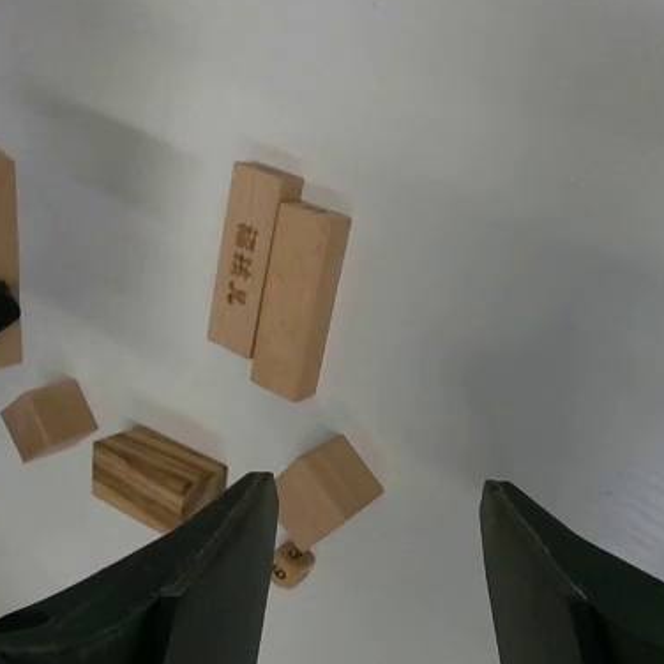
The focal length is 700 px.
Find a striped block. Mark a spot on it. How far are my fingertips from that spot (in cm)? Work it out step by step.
Where the fingertips would meet: at (372, 496), depth ≈ 14.9 cm
Striped block: at (158, 475), depth ≈ 31.3 cm
Forward = object depth - fingertip depth = 31.3 - 14.9 = 16.4 cm
Right of the fingertips ≈ -10.0 cm
Down from the fingertips ≈ 1.5 cm
Distance = sqrt(forward^2 + right^2 + down^2) = sqrt(16.4^2 + (-10.0)^2 + 1.5^2) = 19.3 cm
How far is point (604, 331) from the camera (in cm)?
22.7
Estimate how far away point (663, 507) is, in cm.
23.0
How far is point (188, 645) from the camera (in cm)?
8.3
